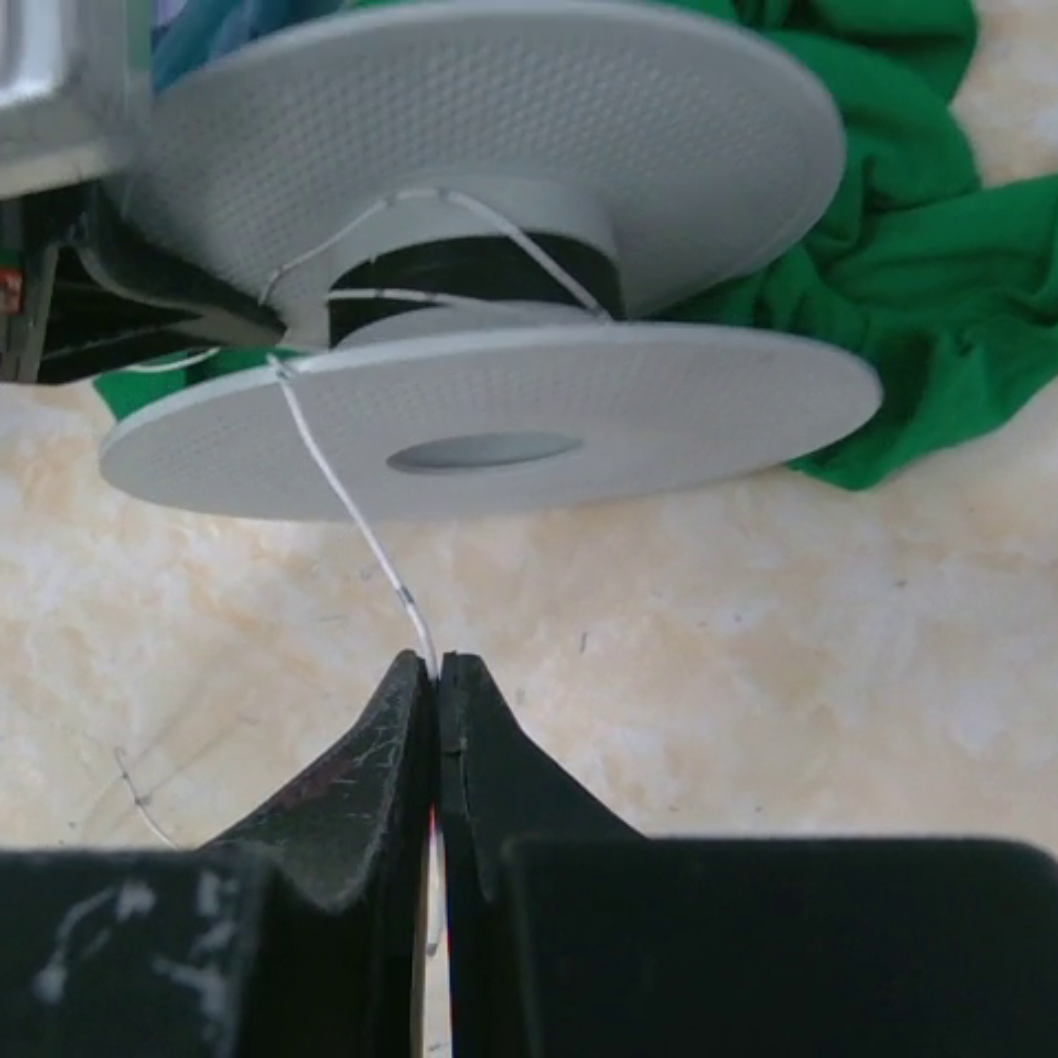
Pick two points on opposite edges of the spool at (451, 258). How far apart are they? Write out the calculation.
Real size ≈ 16.6 cm
Edges: (240, 288), (823, 207)
Size in pixels = √((823 − 240)² + (288 − 207)²) = 589 px
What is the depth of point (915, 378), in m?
0.309
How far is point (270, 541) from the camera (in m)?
0.403
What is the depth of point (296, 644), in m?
0.394
